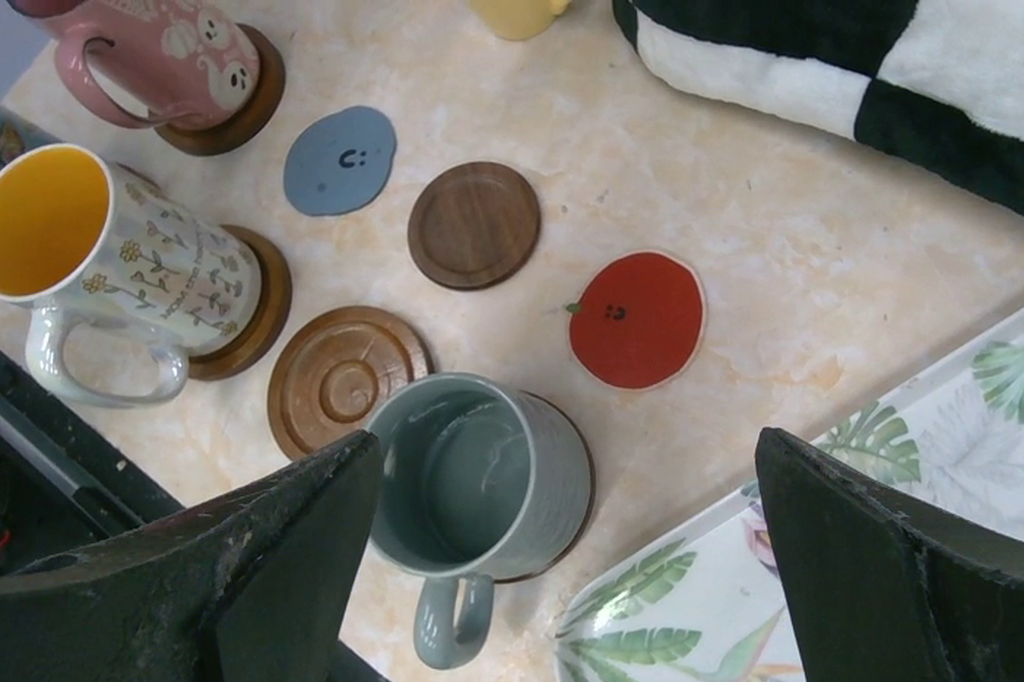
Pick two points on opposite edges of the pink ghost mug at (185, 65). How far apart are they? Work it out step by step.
Real span ≈ 12.5 cm
Endpoints: (56, 65), (257, 65)
Span in the image = 257 − 56 = 201 px
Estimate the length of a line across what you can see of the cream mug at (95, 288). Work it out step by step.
Real span ≈ 11.4 cm
Endpoints: (39, 380), (157, 189)
Span in the image = √((157 − 39)² + (380 − 189)²) = 225 px
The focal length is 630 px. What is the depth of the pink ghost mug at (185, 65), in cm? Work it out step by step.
Distance from the camera = focal length × real span ÷ span in the image = 630 × 12.5 ÷ 201 = 39.2 cm
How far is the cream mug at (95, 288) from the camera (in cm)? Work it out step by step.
Distance from the camera = focal length × real span ÷ span in the image = 630 × 11.4 ÷ 225 = 31.9 cm
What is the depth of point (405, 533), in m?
0.32
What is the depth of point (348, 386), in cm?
39.4
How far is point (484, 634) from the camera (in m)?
0.30
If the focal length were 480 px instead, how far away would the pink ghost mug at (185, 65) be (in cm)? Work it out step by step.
Distance from the camera = focal length × real span ÷ span in the image = 480 × 12.5 ÷ 201 = 29.9 cm
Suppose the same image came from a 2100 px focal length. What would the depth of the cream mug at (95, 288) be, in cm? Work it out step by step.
Distance from the camera = focal length × real span ÷ span in the image = 2100 × 11.4 ÷ 225 = 106.4 cm
